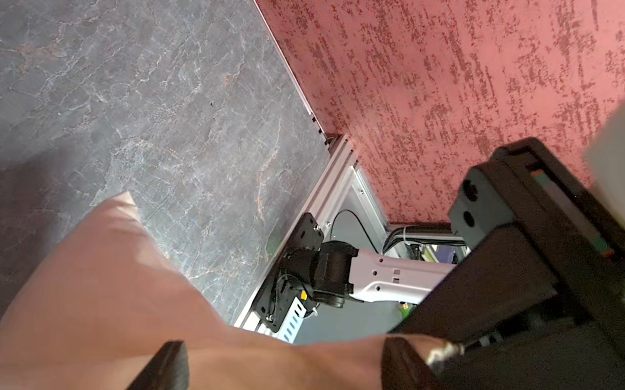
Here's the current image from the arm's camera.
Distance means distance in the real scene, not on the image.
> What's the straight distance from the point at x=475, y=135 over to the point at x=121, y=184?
roughly 597 millimetres
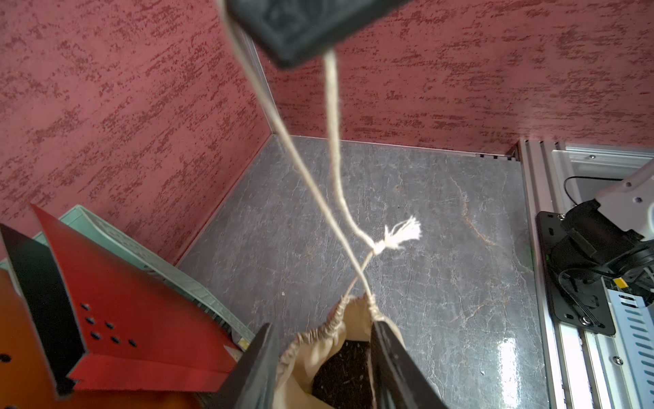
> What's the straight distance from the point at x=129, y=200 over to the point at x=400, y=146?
roughly 665 millimetres
